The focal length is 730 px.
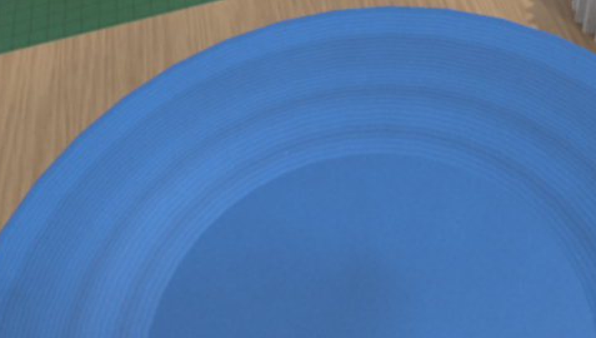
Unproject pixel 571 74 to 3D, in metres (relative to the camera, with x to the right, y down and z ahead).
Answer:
(0.084, -0.029, 0.217)

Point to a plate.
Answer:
[390, 253]

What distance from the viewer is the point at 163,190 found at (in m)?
0.237

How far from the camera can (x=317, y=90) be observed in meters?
0.244

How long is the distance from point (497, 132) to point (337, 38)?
6.2cm

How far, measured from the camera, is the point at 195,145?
0.792 feet

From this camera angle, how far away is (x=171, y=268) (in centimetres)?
22.8

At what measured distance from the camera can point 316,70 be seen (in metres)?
0.245

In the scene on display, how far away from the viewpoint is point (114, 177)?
23.5cm

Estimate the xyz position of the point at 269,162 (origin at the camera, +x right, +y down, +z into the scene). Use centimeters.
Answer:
(-0.9, -0.2, 24.0)

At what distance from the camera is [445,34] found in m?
0.236

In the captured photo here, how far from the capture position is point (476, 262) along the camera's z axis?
8.23 inches
